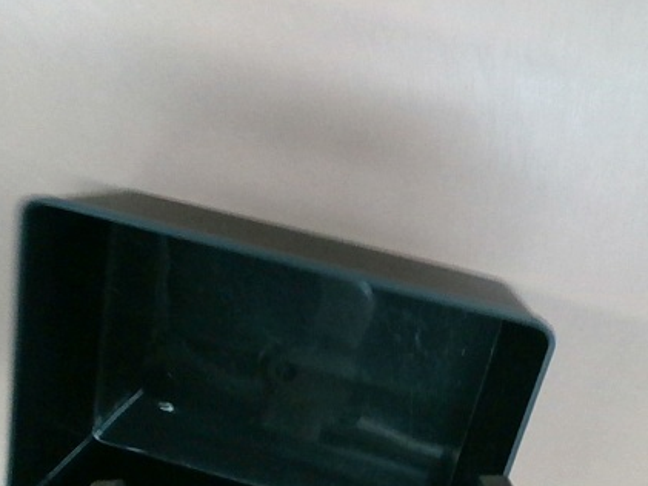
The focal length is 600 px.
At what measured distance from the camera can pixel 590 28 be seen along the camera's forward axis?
0.38 meters

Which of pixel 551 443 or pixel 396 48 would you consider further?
pixel 551 443

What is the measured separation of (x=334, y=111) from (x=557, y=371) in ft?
0.82

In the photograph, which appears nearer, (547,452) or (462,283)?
(462,283)

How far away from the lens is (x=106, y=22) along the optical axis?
0.43 metres

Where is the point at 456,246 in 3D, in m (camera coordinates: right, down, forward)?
(0.095, 0.003, 0.424)

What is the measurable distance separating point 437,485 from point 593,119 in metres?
0.30

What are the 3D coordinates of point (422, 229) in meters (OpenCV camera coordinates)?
(0.071, -0.009, 0.425)

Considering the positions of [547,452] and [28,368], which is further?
[547,452]

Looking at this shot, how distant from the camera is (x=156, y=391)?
495 millimetres

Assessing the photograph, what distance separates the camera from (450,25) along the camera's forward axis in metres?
0.39

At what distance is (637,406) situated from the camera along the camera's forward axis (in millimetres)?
425

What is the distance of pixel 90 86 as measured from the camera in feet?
1.47

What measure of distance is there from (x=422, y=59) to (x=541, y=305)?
7.54 inches

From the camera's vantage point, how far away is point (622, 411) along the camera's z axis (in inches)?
16.83

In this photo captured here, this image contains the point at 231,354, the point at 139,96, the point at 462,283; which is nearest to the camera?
the point at 462,283

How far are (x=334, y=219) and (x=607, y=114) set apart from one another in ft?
0.64

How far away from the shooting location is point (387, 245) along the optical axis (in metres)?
0.43

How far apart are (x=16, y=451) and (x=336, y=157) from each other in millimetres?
303

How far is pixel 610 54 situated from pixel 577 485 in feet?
1.04

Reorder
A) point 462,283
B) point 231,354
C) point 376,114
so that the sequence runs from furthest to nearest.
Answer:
1. point 231,354
2. point 376,114
3. point 462,283

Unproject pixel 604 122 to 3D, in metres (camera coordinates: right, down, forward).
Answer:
(0.185, -0.079, 0.389)

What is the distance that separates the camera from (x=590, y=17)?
1.239ft
